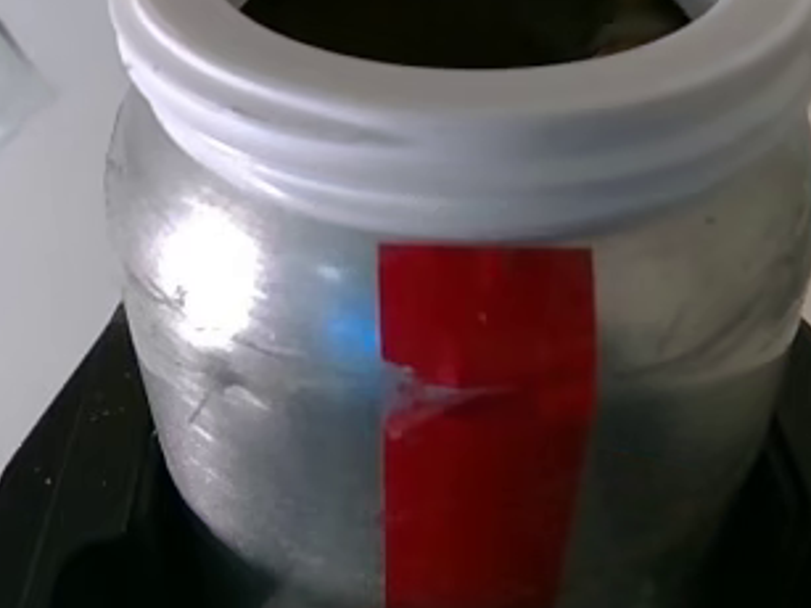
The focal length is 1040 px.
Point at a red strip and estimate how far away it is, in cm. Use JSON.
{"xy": [484, 326], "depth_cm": 6.2}
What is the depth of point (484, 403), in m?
0.064
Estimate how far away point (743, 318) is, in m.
0.070
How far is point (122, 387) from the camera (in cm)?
9.2
